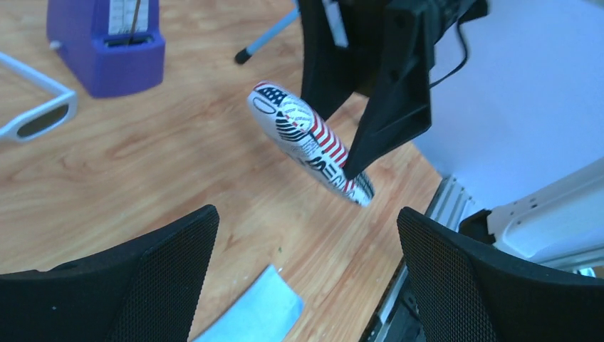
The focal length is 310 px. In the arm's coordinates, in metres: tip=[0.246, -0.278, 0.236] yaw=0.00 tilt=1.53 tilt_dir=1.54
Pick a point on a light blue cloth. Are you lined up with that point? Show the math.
Light blue cloth: pixel (258, 320)
Where the gripper would land if lowered vertically: (188, 309)
Offset right in the image ≈ 0.077 m
Offset up in the image ≈ -0.001 m
Image right, in the arm's axes = (cos(yaw), sin(yaw)) = (cos(0.00), sin(0.00)) = (1.000, 0.000)
Image up, in the arm's axes = (-sin(yaw), cos(yaw)) = (0.000, 1.000)
Move = offset right × image right + offset up × image up = 0.077 × (1.000, 0.000) + (-0.001) × (0.000, 1.000) = (0.077, -0.001) m
New position = tip + move = (0.246, -0.278) + (0.077, -0.001) = (0.323, -0.279) m
Distance to move = √(0.077² + (-0.001)²) = 0.077 m
Lined up (within 0.02 m)? 0.077 ≥ 0.02, so no
